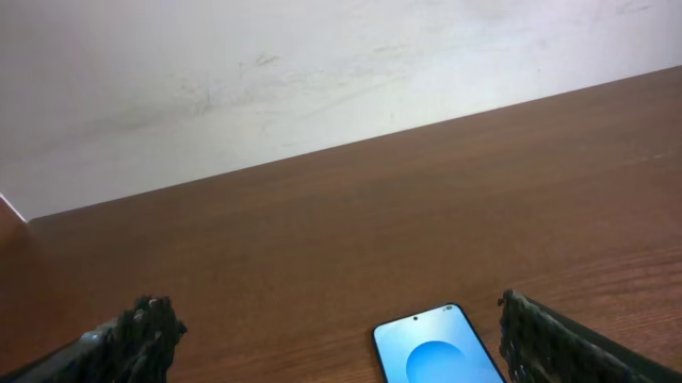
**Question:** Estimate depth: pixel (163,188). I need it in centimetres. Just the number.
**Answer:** 62.5

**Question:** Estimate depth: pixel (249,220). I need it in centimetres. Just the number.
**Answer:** 47.2

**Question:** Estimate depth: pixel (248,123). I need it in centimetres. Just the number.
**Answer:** 58.3

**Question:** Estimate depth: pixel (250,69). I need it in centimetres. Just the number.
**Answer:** 54.3

